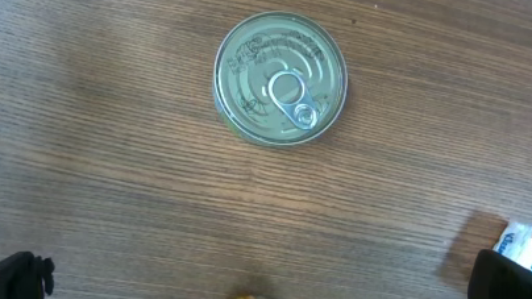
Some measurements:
To grasp the round tin can near (281, 69), the gripper must open about seven centimetres.
In camera coordinates, the round tin can near (281, 69) has a depth of twenty-four centimetres.
